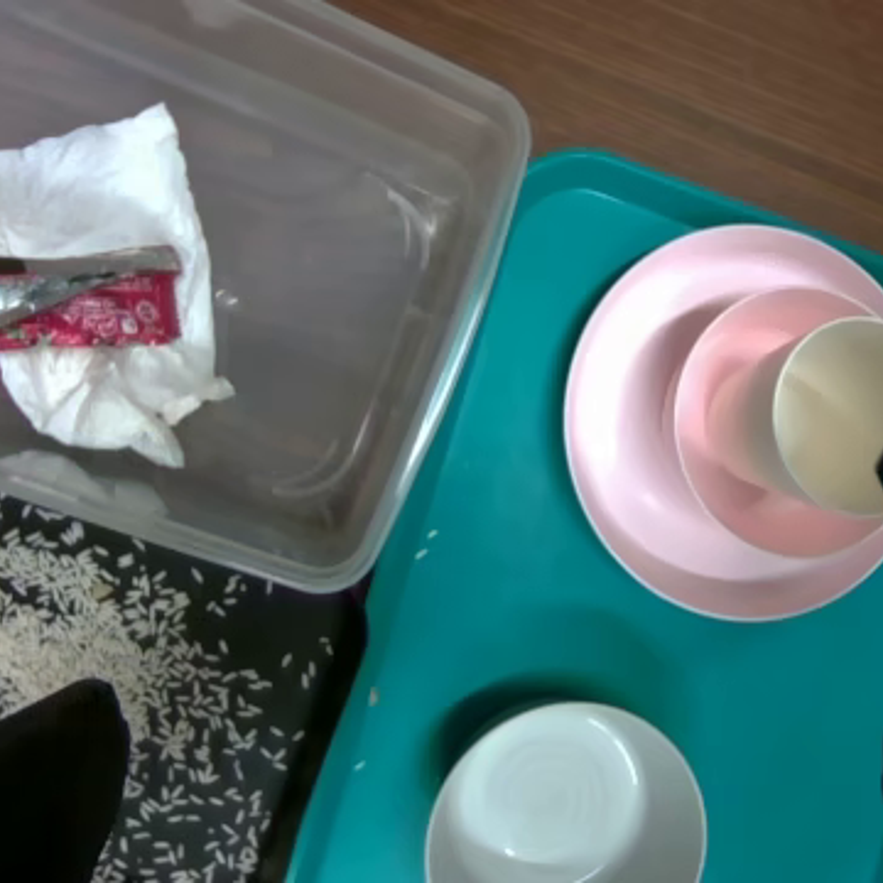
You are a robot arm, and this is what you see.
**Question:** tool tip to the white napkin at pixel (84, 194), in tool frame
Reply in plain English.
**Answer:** Shift 17.2 cm to the left, 2.2 cm up and 25.9 cm forward.

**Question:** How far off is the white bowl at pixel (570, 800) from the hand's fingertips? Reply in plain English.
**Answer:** I'd put it at 31.1 cm.

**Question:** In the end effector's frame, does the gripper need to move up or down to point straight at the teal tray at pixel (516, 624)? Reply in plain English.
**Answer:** In the tool frame, pointing straight at the teal tray at pixel (516, 624) requires the gripper to move down.

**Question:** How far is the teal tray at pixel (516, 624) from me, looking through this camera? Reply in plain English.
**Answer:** I'd estimate 37.5 cm.

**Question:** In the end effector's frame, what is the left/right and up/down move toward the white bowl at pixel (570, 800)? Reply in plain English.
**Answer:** Aligning the claw with the white bowl at pixel (570, 800) in the end effector's frame takes 2.8 cm to the right and 24.3 cm down.

